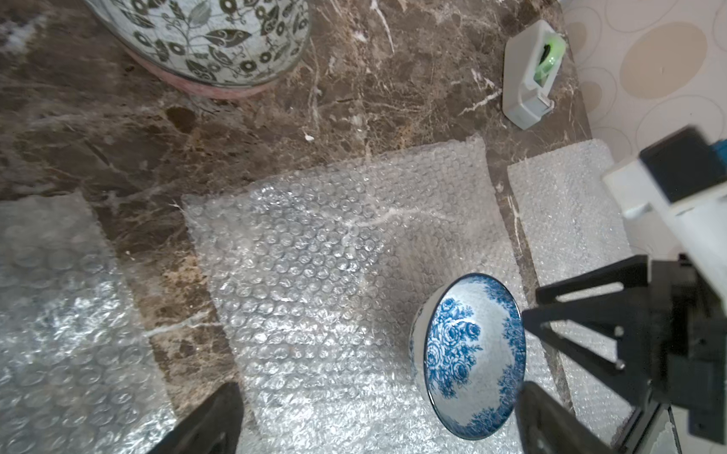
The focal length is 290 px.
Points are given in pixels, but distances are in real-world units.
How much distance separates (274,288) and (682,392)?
9.54 inches

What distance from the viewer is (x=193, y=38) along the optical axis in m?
0.200

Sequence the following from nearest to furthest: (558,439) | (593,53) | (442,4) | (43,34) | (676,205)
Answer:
(558,439) < (676,205) < (43,34) < (442,4) < (593,53)

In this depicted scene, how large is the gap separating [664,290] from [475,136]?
0.767 feet

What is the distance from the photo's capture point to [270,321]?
20.3cm

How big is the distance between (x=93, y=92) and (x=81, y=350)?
137 mm

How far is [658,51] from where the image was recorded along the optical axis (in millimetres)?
464

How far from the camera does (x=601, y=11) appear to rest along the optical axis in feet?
1.697

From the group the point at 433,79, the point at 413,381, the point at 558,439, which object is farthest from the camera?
the point at 433,79

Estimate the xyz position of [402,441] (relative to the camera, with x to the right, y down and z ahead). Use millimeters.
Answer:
(34, 172, 238)

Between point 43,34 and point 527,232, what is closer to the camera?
point 43,34

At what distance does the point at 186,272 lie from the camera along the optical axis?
7.27 inches

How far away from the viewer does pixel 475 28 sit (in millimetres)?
372

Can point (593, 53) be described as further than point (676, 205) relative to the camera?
Yes

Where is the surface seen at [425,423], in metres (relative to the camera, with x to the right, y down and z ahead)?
(0.057, 0.167, 0.251)

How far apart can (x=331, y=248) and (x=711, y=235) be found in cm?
23.0

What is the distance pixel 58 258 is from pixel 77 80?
0.316ft

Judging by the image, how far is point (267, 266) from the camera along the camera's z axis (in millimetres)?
207

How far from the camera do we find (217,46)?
0.207 m

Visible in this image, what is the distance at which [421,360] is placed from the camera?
7.68 inches

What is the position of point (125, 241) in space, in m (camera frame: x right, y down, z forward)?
(-0.138, 0.008, 0.173)

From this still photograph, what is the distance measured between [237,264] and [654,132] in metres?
0.685

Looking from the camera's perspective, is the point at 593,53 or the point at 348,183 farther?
the point at 593,53
